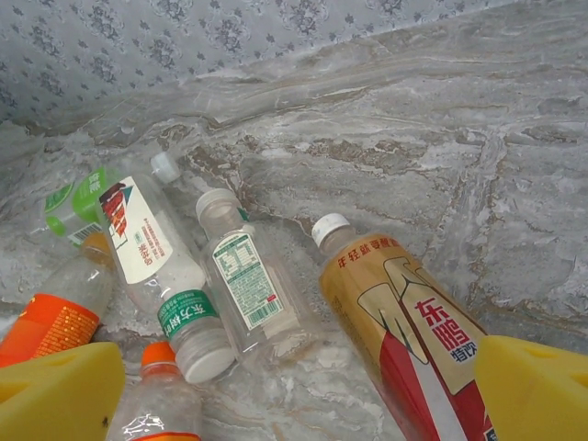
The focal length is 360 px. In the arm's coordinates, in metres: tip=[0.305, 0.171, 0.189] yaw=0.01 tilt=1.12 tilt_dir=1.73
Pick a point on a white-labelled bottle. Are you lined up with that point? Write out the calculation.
White-labelled bottle: pixel (268, 319)
Where the gripper would land, going straight down: (384, 436)
Error right in the picture ≈ -0.055 m
Error up in the picture ≈ 0.062 m
Picture right, in the arm's axes = (cos(yaw), sin(yaw)) = (cos(0.01), sin(0.01)) = (1.000, 0.010)
Picture up, in the arm's axes = (-sin(yaw), cos(yaw)) = (-0.010, 1.000)
Move = error right × picture right + error up × picture up = -0.055 × (1.000, 0.010) + 0.062 × (-0.010, 1.000) = (-0.056, 0.061) m
Target = tip + move = (0.305, 0.171) + (-0.056, 0.061) = (0.249, 0.232) m
Distance to move = √((-0.056)² + 0.061²) = 0.083 m
Lined up (within 0.02 m)? 0.083 ≥ 0.02, so no
